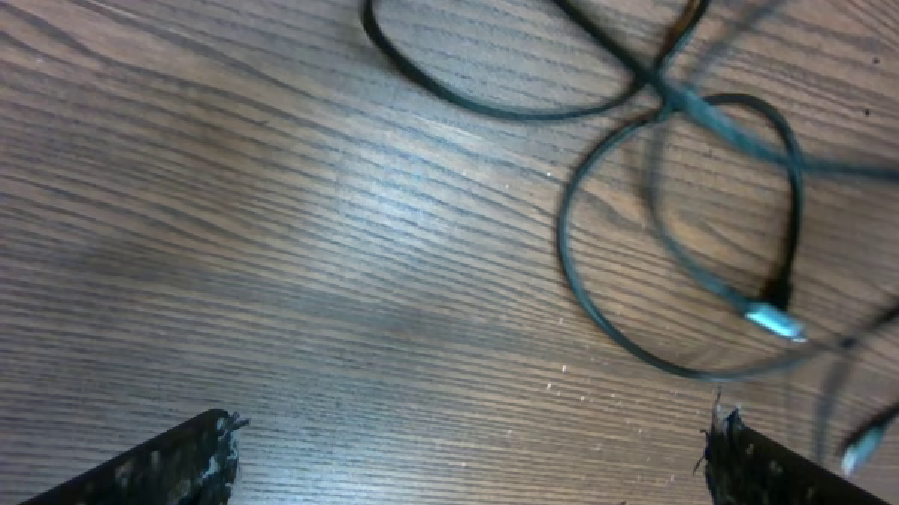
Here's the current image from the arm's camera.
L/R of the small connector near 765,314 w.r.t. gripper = right
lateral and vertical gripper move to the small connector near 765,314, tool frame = right 0.155 m and down 0.064 m
